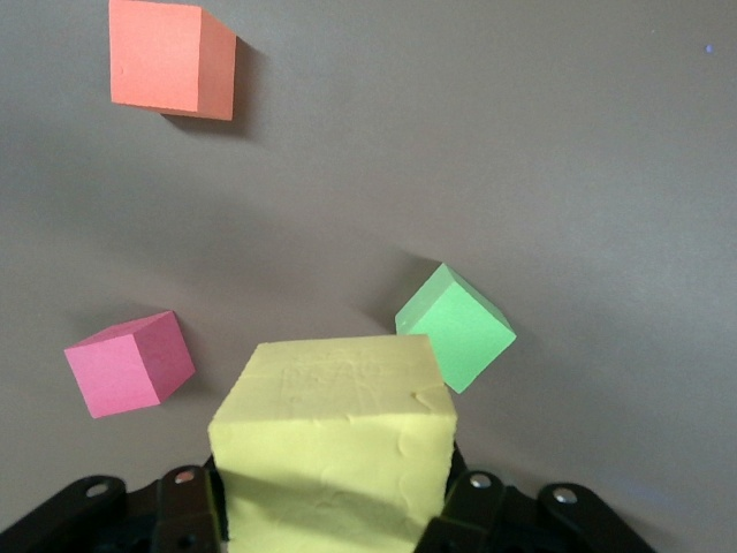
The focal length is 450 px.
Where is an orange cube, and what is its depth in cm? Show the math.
Pixel: (173, 52)
Edge pixels: (111, 53), (234, 65)
Size in the image = sqrt((234 - 111)^2 + (65 - 53)^2) = 124 px
True size: about 7.9 cm
Depth = focal length * true size / size in the image = 450 * 7.9 / 124 = 28.7 cm
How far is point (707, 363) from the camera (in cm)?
36.2
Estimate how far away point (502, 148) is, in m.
0.334
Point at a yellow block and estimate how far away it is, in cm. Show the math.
Pixel: (331, 432)
Edge pixels: (211, 444), (451, 444)
Size in the image = 451 - 211 = 240 px
True size: about 6.2 cm
Depth = focal length * true size / size in the image = 450 * 6.2 / 240 = 11.6 cm
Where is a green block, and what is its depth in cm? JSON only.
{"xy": [469, 331], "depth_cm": 30.7}
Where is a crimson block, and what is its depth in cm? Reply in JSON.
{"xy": [129, 368], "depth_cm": 33.4}
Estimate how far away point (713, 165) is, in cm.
32.6
